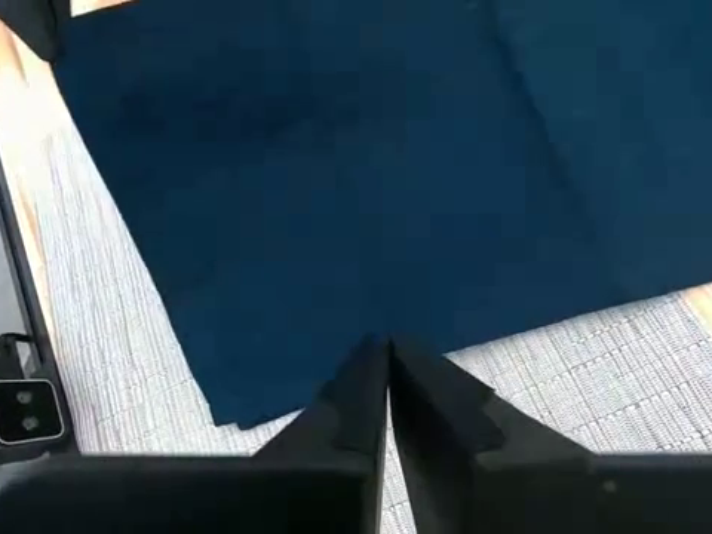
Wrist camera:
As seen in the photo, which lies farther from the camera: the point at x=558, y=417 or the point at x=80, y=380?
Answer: point at x=80, y=380
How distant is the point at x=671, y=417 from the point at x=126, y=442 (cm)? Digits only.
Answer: 30.3
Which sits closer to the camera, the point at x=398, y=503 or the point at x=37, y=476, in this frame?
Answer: point at x=37, y=476
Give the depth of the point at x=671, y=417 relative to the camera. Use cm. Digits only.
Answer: 21.4
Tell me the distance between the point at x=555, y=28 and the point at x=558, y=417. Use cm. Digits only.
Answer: 20.7
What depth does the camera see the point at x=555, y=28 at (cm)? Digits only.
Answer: 26.8
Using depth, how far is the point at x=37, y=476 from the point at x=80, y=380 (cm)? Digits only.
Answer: 34.3
